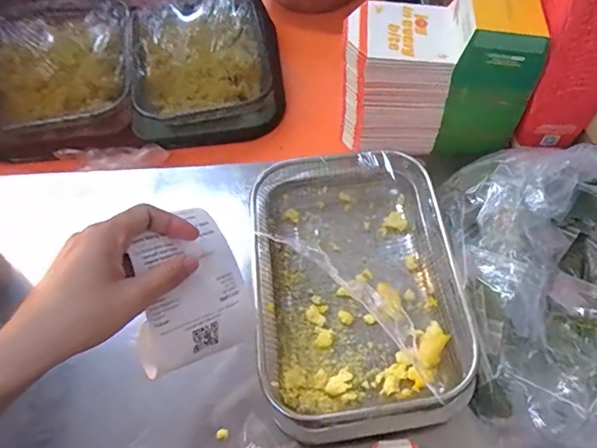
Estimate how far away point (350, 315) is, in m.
0.50
